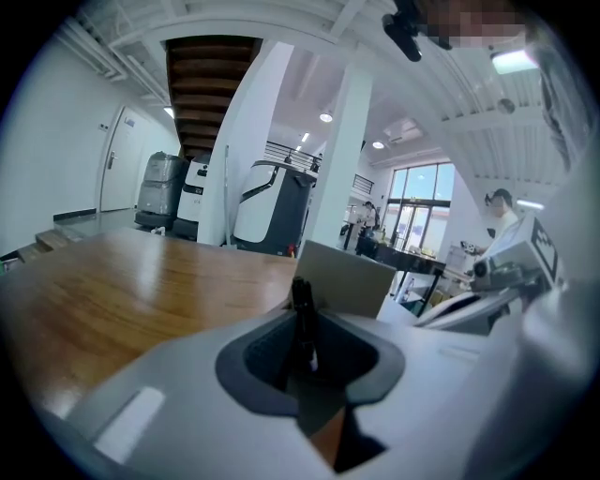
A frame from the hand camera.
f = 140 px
If I'm looking through this camera, how far away is the spot at pixel (316, 296)? Report lengths in centimetres. Leave out the unit.
=> 12
If you measured straight from the spot at pixel (309, 108) to the spot at pixel (347, 246) with a ruler, what would you get? Report lengths in centimetres. Leave out the unit.
=> 584
Can you tell if the spot at pixel (360, 175) is closer to the camera than the spot at pixel (327, 117)? Answer yes or no.
=> No
Given the spot at pixel (309, 108) and the spot at pixel (233, 300), return the one closer to the camera.
=> spot at pixel (233, 300)
Depth estimate for the spot at pixel (347, 246), please. Report lengths in centimetres. Leave out the unit.
=> 453
What's the camera's distance to the spot at pixel (428, 212)? Report lengths in centimetres. Leave out the unit.
=> 487
